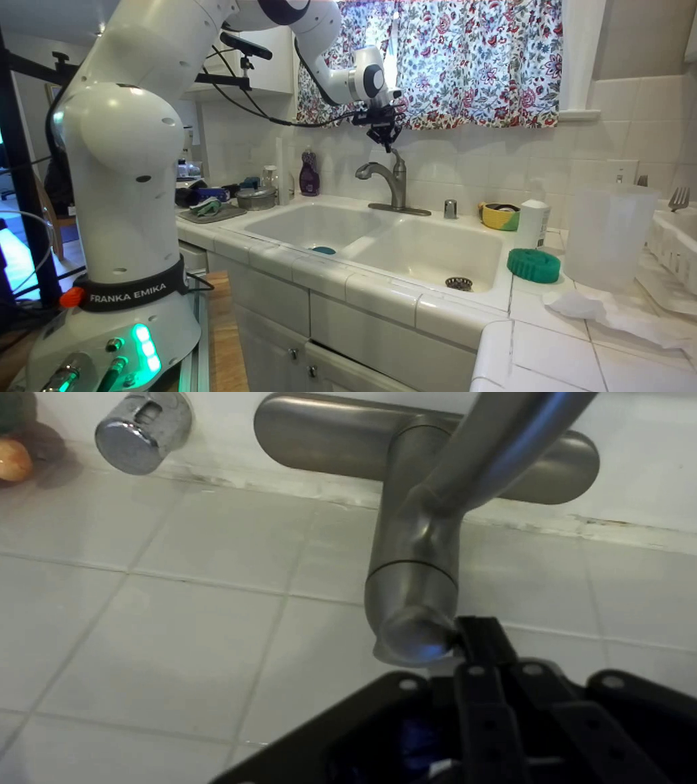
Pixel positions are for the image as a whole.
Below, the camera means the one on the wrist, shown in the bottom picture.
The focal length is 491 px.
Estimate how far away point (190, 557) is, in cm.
36.1
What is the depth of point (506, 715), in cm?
10.0
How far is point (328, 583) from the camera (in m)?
0.356
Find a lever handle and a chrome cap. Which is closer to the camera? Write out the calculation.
Lever handle: pixel (418, 637), depth: about 23.7 cm
Chrome cap: pixel (145, 426), depth: about 32.8 cm
Depths: 23.7 < 32.8
Answer: lever handle
